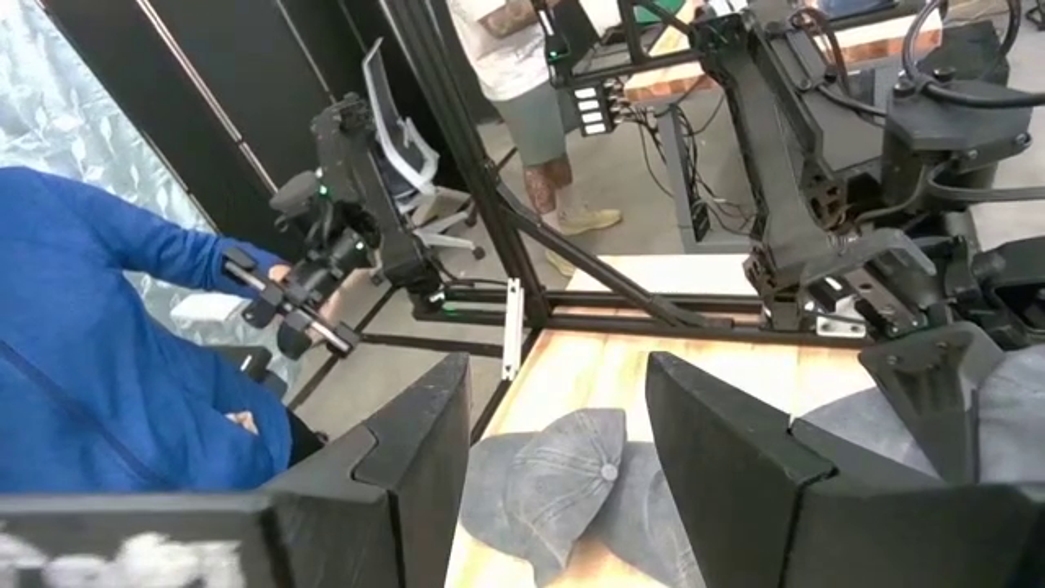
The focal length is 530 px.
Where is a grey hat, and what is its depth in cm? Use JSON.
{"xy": [542, 474], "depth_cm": 55.7}
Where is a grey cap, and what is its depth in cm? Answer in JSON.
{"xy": [858, 417], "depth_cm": 31.3}
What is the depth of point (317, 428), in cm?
221.8
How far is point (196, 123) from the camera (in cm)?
241.5
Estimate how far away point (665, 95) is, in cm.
159.1
